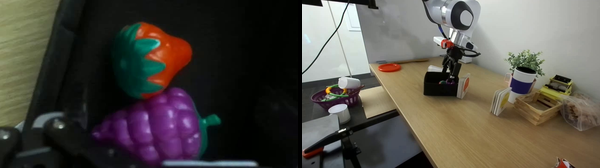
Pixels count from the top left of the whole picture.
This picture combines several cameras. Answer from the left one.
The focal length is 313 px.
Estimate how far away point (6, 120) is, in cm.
21.8
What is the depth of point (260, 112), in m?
0.156
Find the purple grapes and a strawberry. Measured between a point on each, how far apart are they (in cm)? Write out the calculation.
Purple grapes: at (162, 124), depth ~ 16.3 cm
Strawberry: at (155, 59), depth ~ 16.5 cm
Difference across the image ~ 3.3 cm
Depth difference = 16.5 - 16.3 = 0.2 cm
Distance = sqrt(difference across the image**2 + depth difference**2) = sqrt(3.3**2 + 0.2**2) = 3.3 cm
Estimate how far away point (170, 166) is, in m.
0.096
